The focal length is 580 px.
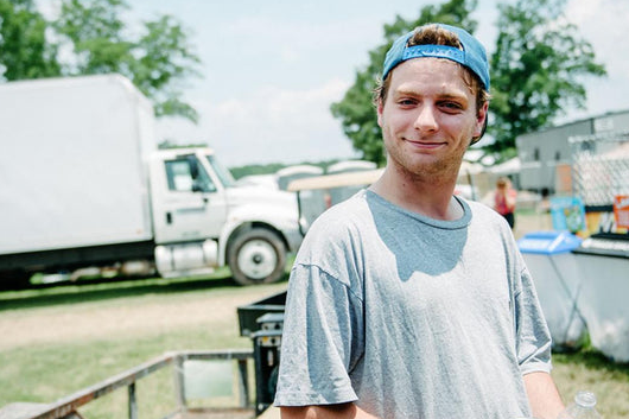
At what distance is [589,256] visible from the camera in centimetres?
583

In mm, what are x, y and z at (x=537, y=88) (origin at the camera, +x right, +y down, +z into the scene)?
(19304, -10487, 52242)

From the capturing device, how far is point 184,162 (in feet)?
40.0

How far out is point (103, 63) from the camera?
3421 cm

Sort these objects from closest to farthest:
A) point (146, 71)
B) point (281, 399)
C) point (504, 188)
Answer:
1. point (281, 399)
2. point (504, 188)
3. point (146, 71)

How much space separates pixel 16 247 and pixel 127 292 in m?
2.56

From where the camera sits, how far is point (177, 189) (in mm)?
12135

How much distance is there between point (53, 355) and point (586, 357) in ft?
20.6

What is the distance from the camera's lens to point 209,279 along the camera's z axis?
541 inches

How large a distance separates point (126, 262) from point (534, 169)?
24.7m

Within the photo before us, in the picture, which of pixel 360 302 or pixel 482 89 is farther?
pixel 482 89

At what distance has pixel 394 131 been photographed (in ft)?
4.55

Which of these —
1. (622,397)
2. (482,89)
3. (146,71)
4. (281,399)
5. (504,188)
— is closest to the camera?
(281,399)

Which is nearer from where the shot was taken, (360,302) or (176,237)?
(360,302)

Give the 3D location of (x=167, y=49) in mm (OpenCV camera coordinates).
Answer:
(-9085, -9892, 35815)

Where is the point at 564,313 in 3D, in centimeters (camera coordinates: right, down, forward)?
(258, 108, 612)

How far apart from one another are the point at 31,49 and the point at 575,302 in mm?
34299

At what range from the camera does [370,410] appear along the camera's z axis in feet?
4.03

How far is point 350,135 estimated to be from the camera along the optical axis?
5005 cm

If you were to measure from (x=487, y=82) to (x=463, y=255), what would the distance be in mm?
448

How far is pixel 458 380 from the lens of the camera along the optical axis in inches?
49.5

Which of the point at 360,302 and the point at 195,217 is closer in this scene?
the point at 360,302

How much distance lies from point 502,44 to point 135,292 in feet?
168
